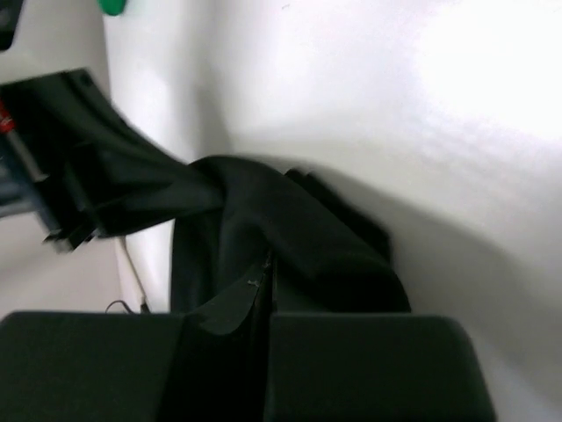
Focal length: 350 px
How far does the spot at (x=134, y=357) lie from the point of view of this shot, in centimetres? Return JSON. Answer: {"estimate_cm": 3.1}
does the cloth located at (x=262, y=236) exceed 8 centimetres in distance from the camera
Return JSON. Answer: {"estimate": true}
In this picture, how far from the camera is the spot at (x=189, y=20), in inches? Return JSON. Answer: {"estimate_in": 9.7}
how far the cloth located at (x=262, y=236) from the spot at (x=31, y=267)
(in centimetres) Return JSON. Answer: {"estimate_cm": 72.3}
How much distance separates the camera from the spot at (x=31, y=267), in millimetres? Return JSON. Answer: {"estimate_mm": 672}
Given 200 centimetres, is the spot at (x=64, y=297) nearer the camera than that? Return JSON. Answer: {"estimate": true}
